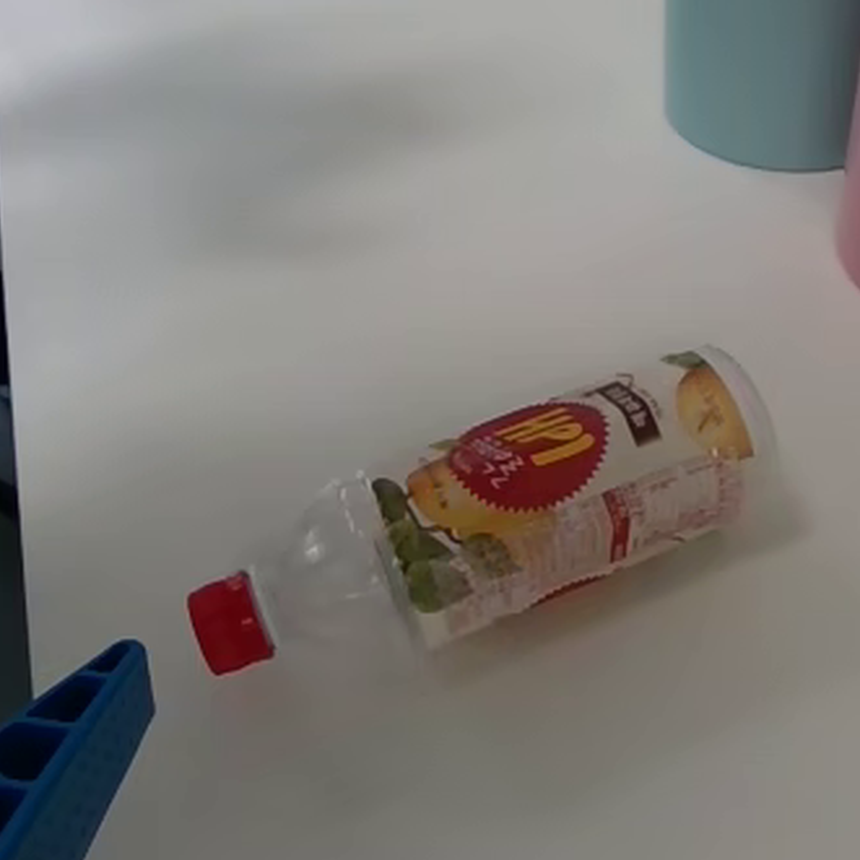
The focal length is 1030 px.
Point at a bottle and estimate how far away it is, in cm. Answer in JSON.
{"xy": [500, 515], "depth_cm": 34.1}
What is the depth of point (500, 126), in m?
0.61
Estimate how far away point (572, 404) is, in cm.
37.1
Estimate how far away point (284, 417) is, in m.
0.46
